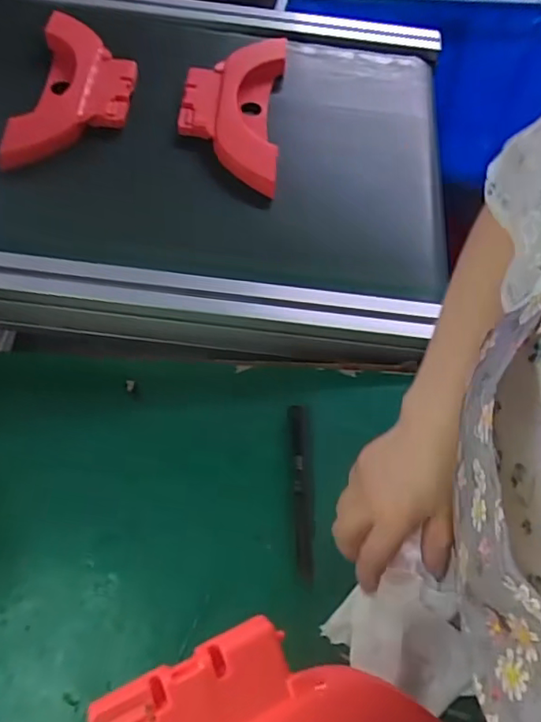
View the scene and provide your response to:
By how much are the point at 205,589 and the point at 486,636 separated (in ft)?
0.86

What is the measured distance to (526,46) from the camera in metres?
0.96

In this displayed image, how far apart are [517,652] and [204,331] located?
389mm

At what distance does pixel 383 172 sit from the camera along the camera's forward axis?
67.7cm

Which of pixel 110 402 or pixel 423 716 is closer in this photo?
pixel 423 716

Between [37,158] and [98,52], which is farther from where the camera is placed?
[98,52]

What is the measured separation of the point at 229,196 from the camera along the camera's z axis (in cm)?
59.8

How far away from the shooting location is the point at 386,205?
0.65 metres

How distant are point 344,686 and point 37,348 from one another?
0.42 meters

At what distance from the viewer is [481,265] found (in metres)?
0.41

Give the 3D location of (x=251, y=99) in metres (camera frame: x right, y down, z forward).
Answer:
(-0.023, -0.308, 0.664)

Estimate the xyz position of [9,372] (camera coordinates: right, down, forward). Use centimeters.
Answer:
(-25.6, 1.1, 55.8)

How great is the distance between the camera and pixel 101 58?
0.65m

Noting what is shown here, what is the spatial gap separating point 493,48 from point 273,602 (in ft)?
3.17

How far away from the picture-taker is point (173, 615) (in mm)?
454

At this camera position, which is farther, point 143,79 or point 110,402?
point 143,79

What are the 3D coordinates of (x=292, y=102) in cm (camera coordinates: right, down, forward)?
(2.7, -31.1, 68.0)

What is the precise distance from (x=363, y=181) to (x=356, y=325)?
22.9 centimetres

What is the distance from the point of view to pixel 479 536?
9.58 inches

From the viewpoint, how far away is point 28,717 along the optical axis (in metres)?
0.42

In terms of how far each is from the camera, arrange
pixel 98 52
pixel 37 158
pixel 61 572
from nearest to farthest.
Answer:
1. pixel 61 572
2. pixel 37 158
3. pixel 98 52

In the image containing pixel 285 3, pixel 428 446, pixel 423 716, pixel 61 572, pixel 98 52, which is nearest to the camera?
pixel 423 716

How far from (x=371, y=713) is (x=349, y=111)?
622mm
